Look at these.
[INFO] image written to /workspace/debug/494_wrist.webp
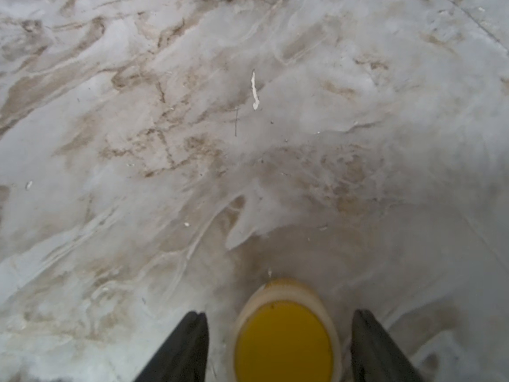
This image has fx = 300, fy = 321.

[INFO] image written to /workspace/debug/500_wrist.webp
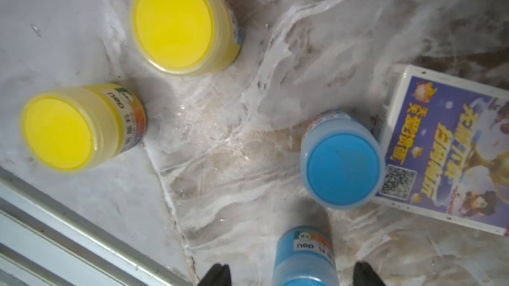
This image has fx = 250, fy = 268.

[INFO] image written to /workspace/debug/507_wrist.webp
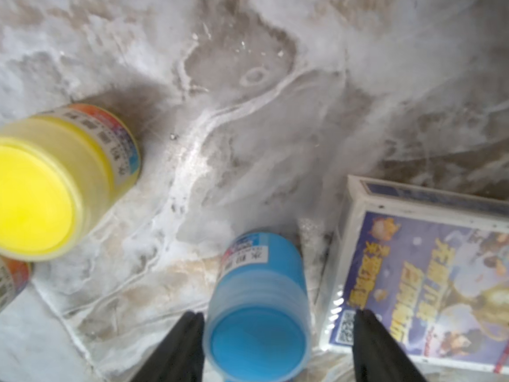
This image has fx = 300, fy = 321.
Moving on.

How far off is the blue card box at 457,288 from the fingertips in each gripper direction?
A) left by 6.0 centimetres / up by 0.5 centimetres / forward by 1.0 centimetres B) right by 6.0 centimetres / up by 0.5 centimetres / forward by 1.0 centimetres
B
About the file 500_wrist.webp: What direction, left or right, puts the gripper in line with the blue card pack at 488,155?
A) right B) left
A
